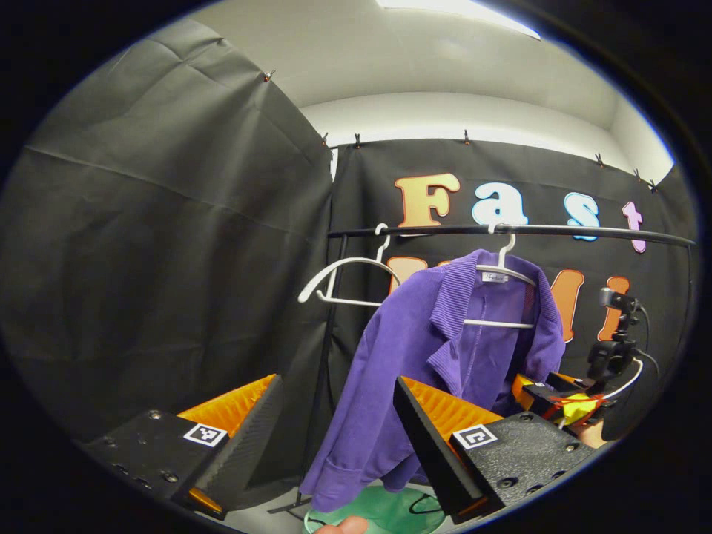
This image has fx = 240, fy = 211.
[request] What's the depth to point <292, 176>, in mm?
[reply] Point <292, 176> sits about 804mm away.
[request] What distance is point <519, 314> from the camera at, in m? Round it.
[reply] It's about 0.34m away.
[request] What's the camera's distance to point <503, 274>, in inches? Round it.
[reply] About 13in from the camera.
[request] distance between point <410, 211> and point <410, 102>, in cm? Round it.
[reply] 133cm or so.
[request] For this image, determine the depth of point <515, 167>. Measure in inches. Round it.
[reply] Close to 31in.
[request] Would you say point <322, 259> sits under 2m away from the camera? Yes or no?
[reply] Yes
